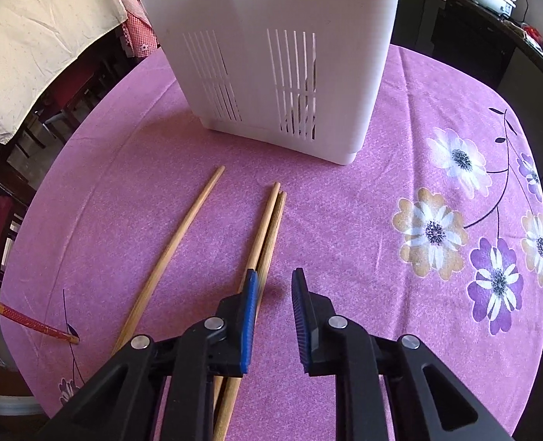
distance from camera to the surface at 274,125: 151 mm
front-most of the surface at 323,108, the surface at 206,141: The surface at 323,108
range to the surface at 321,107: 119 mm
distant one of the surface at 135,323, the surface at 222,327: The surface at 135,323
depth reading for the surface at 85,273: 150 mm
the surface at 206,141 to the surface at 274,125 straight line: 66 mm
